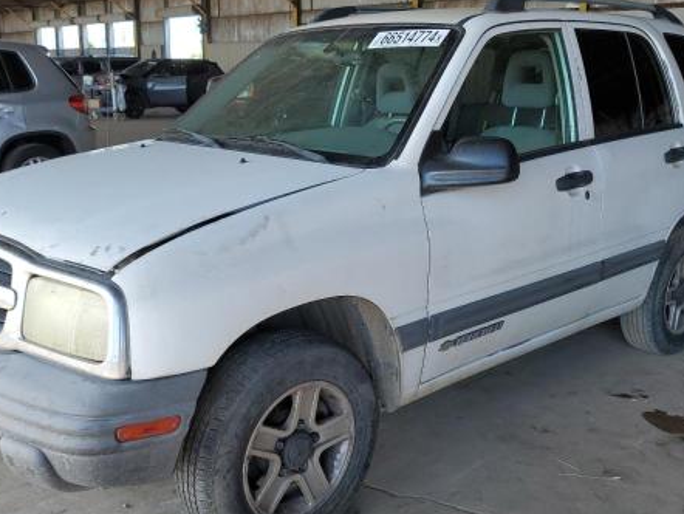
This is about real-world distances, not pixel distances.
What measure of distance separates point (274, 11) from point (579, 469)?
24041 millimetres

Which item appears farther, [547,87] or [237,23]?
[237,23]

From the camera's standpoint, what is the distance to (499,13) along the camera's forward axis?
323cm

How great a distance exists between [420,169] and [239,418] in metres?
1.06

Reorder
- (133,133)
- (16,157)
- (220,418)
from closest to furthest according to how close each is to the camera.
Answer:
(220,418)
(16,157)
(133,133)

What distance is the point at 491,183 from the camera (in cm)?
274

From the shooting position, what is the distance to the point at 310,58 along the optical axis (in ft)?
11.5

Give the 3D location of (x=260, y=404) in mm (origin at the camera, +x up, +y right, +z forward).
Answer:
(-436, -240, 2294)

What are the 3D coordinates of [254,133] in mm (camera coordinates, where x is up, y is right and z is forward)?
(500, -356, 3196)

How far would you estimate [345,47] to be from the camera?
11.2ft

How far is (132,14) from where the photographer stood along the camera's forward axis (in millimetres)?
31236

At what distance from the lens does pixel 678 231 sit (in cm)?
415

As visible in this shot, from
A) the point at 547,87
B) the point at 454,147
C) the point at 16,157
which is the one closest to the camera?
the point at 454,147

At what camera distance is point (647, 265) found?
3.91 m

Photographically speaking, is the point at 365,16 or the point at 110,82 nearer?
the point at 365,16

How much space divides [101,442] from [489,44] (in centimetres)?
208

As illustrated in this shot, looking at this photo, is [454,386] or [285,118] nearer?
[285,118]

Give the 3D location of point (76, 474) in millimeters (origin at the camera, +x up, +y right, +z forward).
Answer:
(-586, -715, 2080)

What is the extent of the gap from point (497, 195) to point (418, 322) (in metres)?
0.60

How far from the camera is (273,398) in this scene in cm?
233

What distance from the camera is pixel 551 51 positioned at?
11.2 ft

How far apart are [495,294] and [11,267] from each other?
1.72 m

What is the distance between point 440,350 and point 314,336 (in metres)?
0.58
